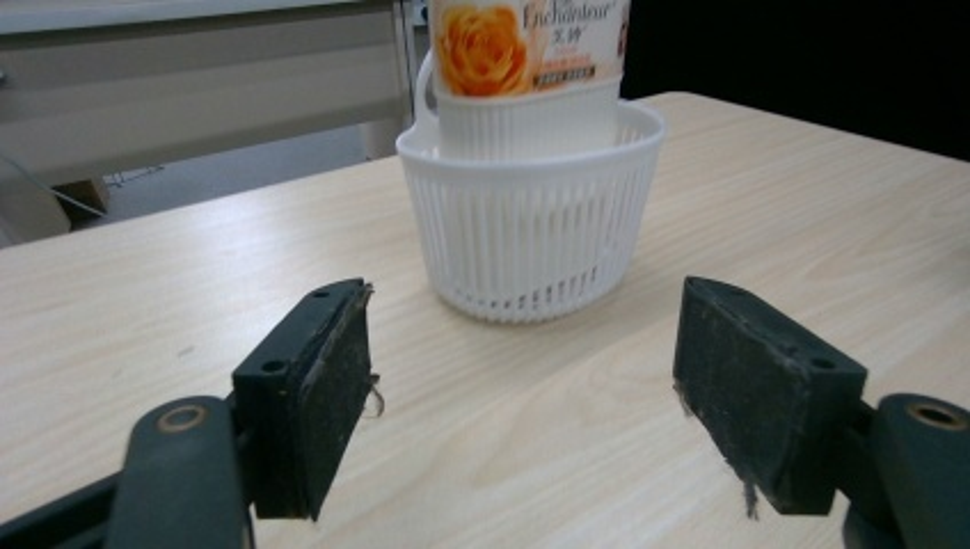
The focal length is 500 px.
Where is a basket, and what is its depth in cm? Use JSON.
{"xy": [527, 223], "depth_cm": 23.4}
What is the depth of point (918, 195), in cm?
39.8
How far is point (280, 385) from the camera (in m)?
0.067
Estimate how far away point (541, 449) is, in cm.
21.0
